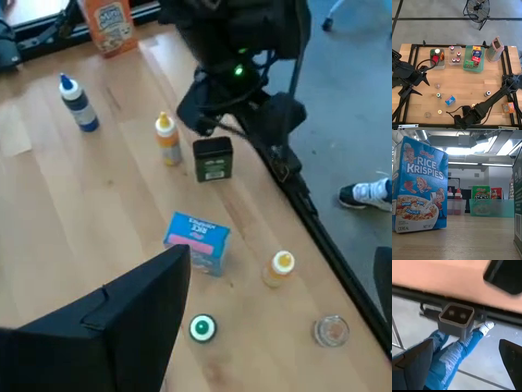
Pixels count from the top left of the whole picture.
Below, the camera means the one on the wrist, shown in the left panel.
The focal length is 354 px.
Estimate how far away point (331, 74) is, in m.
1.804
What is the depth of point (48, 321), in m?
0.061
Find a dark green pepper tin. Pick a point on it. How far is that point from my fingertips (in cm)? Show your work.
Where the fingertips would meet: at (281, 260), depth ≈ 11.0 cm
Dark green pepper tin: at (213, 159), depth ≈ 52.5 cm
Forward = object depth - fingertip depth = 52.5 - 11.0 = 41.5 cm
Right of the fingertips ≈ -6.1 cm
Down from the fingertips ≈ -7.9 cm
Straight-line distance = sqrt(forward^2 + right^2 + down^2) = sqrt(41.5^2 + (-6.1)^2 + (-7.9)^2) = 42.7 cm
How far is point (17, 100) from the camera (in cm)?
61.8
